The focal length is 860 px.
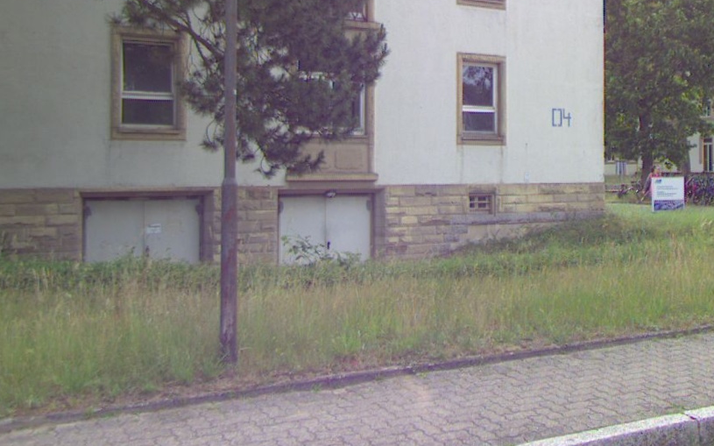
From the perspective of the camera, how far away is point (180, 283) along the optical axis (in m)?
9.25

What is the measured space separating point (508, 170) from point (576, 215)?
2.19 metres

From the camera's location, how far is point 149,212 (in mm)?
18994

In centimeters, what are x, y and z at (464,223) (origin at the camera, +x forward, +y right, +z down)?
(2211, 280, 1)

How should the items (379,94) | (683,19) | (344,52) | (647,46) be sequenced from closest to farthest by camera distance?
1. (344,52)
2. (379,94)
3. (683,19)
4. (647,46)

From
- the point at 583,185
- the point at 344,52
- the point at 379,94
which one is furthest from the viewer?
the point at 583,185

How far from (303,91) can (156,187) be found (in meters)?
7.84

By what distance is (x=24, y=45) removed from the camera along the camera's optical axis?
17.3m

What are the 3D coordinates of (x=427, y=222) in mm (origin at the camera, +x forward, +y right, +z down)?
(21540, 1804, -35)

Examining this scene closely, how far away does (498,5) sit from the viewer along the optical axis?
22113mm

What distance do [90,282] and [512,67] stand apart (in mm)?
15650

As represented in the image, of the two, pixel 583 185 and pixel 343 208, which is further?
pixel 583 185

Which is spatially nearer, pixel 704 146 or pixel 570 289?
pixel 570 289

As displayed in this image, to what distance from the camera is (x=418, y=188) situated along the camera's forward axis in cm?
2140

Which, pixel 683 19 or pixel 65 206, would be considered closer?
pixel 65 206

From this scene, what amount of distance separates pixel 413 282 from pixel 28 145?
11.3 m

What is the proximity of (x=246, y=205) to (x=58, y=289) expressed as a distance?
1169 cm

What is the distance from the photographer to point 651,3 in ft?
112

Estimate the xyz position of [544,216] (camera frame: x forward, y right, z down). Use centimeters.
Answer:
(2314, 510, -16)

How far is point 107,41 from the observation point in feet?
58.9

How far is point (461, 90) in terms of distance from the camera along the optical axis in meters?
25.4

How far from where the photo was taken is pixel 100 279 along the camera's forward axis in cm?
831

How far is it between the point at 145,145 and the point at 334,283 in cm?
1075
